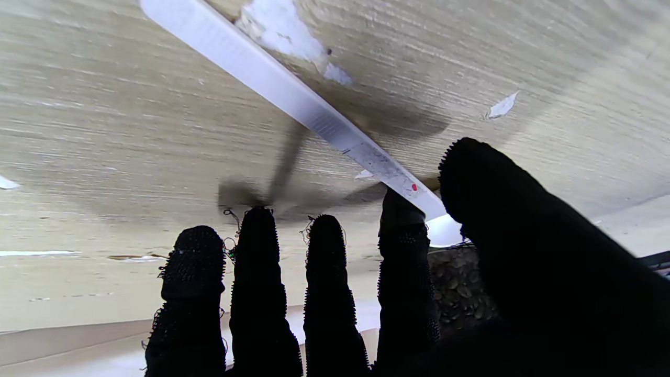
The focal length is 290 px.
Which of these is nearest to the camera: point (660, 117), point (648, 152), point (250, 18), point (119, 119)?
point (250, 18)

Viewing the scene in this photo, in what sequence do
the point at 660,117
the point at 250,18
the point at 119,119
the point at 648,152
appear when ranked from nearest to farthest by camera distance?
the point at 250,18 → the point at 119,119 → the point at 660,117 → the point at 648,152

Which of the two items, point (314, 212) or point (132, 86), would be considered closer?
point (132, 86)

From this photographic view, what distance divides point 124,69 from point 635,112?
0.590ft

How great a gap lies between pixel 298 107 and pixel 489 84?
0.060 m

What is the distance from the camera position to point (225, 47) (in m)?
0.065

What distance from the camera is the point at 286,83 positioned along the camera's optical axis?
77mm

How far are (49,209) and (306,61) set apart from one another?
13.0cm

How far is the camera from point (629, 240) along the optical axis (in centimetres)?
40.8

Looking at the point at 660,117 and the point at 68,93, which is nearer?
the point at 68,93

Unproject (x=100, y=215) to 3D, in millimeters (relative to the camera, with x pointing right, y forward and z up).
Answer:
(-106, 131, -13)

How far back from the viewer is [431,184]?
14.4cm

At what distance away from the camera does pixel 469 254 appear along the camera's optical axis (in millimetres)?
250

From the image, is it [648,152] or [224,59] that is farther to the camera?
[648,152]

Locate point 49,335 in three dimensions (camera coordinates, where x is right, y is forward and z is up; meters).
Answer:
(-0.413, 0.412, -0.217)

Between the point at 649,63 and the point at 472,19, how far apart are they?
0.072 metres

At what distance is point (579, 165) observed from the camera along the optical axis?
0.498ft

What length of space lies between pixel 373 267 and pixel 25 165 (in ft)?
0.940

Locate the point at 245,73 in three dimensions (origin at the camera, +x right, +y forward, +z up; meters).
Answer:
(-0.021, 0.072, 0.029)

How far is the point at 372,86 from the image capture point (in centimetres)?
8.3

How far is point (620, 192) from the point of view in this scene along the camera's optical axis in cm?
20.5

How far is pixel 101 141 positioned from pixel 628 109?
0.192 meters

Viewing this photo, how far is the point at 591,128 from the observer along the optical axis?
12.0cm
